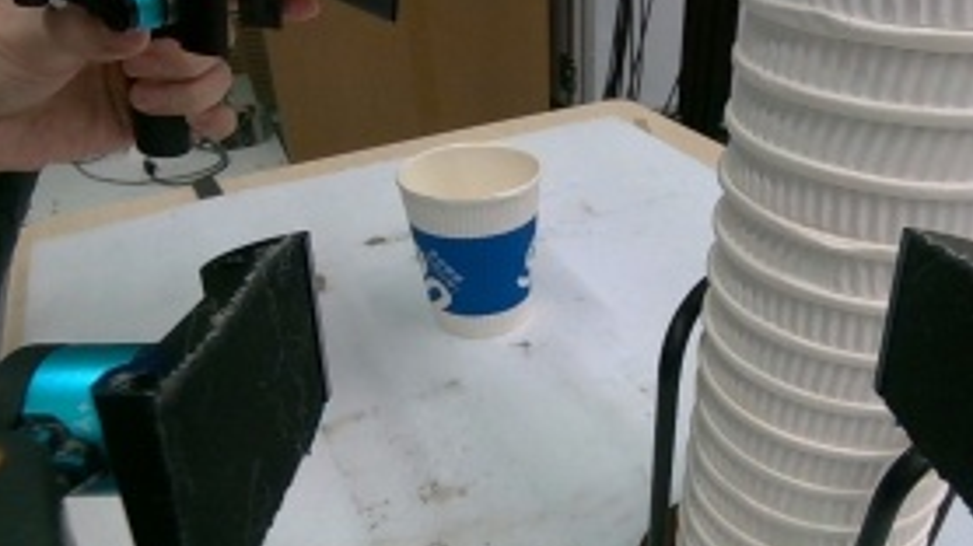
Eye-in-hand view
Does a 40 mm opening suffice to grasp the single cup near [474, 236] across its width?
nope
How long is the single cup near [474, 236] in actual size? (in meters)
Maybe 0.108 m.
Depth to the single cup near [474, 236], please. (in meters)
0.393 m, roughly.
